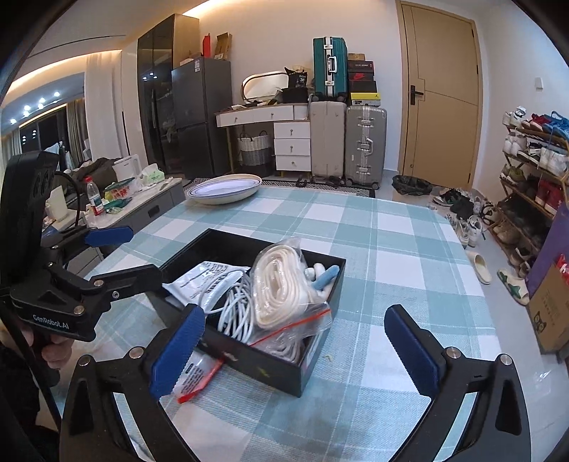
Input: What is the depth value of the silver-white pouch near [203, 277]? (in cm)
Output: 22.7 cm.
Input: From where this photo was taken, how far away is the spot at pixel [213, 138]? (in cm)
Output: 202.8 cm or so.
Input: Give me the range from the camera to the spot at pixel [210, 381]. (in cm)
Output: Roughly 17.2 cm from the viewpoint.
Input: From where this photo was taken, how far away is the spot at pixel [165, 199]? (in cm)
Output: I'd estimate 100.8 cm.
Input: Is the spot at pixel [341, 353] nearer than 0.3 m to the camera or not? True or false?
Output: true
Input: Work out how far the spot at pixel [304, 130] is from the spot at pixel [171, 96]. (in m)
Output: It's about 1.768 m.
